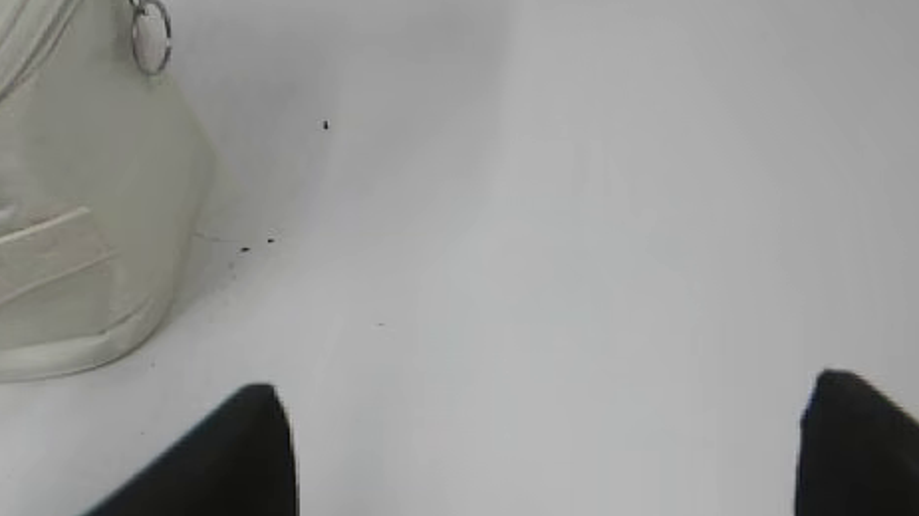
Input: How far do you have to raise or lower the gripper, in its own frame, to point straight at the zipper at <38, 42>?
Output: Jog 0.6 centimetres up.
Input: How far do I need to slide sideways to line up with the bag at <18, 153>?
Output: Roughly 16.2 centimetres to the left.
Input: In this picture, the zipper at <38, 42> is left of the gripper or right?
Output: The zipper at <38, 42>? left.
Input: How far is the bag at <18, 153> in front of your fingers, counting only the gripper's forward direction?
Output: Close to 19.8 centimetres.
